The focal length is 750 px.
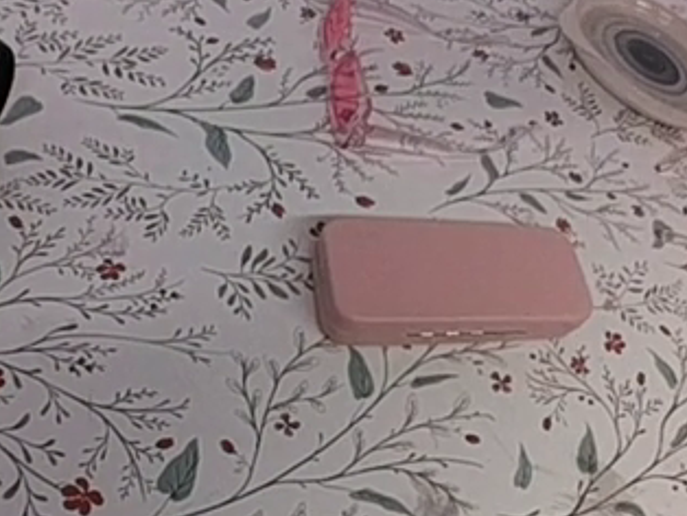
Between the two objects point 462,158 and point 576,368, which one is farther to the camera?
point 462,158

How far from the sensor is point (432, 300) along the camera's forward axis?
0.40 m

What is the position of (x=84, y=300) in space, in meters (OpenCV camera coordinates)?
(-0.138, 0.022, 0.381)

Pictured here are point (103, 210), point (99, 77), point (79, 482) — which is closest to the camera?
point (79, 482)

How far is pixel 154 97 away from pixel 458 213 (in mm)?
214

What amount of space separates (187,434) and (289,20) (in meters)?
0.33

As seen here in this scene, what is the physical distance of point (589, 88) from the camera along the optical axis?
0.61 m

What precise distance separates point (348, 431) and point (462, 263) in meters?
0.12

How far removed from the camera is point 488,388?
1.356 feet

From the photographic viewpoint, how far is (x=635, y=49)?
0.65 meters

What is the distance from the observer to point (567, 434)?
0.41 meters

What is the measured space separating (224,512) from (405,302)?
14.5 centimetres

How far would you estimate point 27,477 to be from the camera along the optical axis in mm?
321

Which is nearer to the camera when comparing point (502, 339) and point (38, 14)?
point (502, 339)

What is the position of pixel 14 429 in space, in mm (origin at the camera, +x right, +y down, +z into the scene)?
(-160, 82, 332)

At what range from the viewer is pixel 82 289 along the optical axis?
384 millimetres

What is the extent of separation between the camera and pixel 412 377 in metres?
0.41

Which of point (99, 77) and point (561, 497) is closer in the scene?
point (561, 497)

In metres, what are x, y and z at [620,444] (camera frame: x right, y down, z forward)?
(0.163, 0.112, 0.412)

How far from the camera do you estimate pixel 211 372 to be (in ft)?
1.24

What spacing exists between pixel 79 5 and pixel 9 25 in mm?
55

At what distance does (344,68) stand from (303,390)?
221 millimetres

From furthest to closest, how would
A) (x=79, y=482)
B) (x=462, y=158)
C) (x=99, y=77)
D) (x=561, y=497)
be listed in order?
(x=462, y=158)
(x=99, y=77)
(x=561, y=497)
(x=79, y=482)
